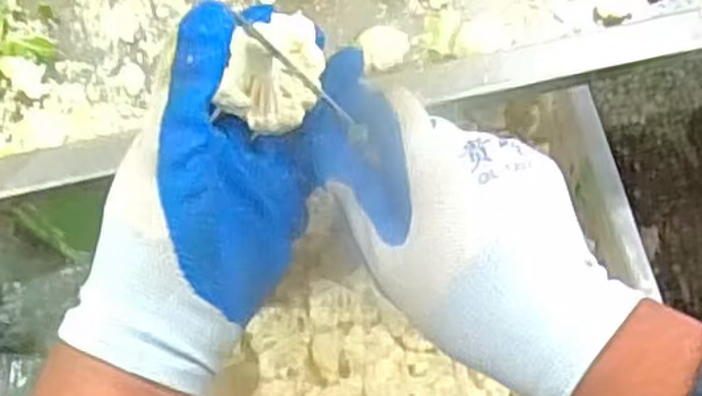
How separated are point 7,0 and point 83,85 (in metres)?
0.096

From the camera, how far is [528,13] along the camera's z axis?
0.588 m

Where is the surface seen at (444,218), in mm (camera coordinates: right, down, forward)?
(36, 8, 335)

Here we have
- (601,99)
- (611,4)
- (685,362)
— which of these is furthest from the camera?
(601,99)

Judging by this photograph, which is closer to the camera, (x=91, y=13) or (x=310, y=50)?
(x=310, y=50)

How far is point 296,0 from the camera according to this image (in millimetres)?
613

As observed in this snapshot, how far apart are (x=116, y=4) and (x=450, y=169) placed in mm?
377

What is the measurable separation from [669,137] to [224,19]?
0.773 m

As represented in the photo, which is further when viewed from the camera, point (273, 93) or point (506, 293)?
point (273, 93)

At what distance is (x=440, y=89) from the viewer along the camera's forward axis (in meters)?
0.514

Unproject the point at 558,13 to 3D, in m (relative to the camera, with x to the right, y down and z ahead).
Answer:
(0.143, -0.126, 0.592)

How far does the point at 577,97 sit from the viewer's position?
27.68 inches

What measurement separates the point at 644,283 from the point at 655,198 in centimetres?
37.3

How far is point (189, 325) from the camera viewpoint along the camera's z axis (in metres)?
0.343

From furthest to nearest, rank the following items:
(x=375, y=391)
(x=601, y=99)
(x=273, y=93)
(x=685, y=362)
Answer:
(x=601, y=99) → (x=375, y=391) → (x=273, y=93) → (x=685, y=362)

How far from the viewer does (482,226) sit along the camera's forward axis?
334mm

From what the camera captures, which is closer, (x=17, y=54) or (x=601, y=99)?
(x=17, y=54)

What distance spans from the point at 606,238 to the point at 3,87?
45.9 cm

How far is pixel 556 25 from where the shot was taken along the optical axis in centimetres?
58.6

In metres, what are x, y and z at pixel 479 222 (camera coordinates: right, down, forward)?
(0.050, 0.009, 0.334)

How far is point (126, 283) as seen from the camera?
338mm

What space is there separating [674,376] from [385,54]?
328 mm

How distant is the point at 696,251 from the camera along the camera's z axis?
3.089ft
